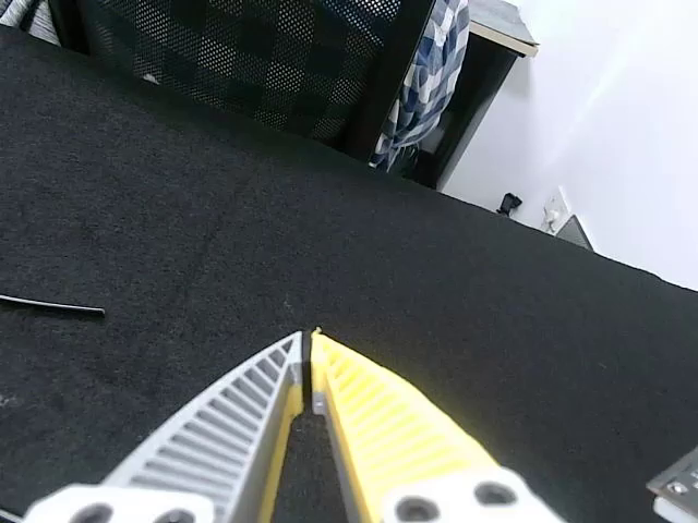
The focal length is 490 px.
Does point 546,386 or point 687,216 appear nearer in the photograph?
point 546,386

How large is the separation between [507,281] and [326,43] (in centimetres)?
32.4

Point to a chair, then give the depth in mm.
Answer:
[252, 65], 556 mm

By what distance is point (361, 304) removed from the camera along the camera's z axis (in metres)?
0.308

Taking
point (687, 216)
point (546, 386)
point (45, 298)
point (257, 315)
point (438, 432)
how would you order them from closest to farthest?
point (438, 432)
point (45, 298)
point (257, 315)
point (546, 386)
point (687, 216)

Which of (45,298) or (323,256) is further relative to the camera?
(323,256)

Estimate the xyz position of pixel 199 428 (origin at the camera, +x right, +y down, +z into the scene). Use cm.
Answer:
(-2.5, 3.2, 9.1)

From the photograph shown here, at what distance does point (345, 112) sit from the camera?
0.597 meters

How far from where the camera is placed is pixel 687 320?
0.442 metres

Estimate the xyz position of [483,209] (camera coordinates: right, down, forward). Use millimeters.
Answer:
(136, -43, 458)

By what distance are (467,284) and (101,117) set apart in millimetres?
290

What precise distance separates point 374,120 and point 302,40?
0.401ft

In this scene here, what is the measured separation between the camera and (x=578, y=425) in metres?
0.297

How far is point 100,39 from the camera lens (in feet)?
1.938

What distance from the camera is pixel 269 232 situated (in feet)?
1.078

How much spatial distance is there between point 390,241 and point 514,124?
1.394 m

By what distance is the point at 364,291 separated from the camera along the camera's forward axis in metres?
0.318

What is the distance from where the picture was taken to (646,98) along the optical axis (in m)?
1.193
